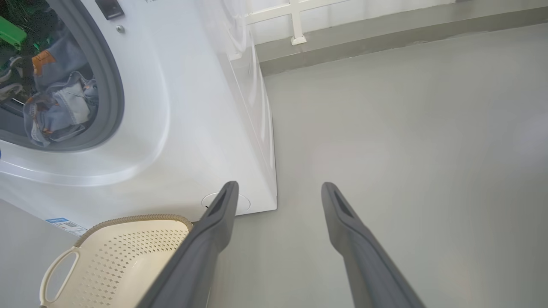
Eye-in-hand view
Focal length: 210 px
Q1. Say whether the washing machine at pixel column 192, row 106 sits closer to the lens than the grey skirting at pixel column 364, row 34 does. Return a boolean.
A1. True

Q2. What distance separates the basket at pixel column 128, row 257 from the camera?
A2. 47.7 cm.

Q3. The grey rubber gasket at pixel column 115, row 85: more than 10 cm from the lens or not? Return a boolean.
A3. True

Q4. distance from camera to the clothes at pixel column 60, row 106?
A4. 29.0 cm.

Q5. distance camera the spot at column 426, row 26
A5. 78.4 cm.

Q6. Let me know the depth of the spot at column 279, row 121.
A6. 68.6 cm.

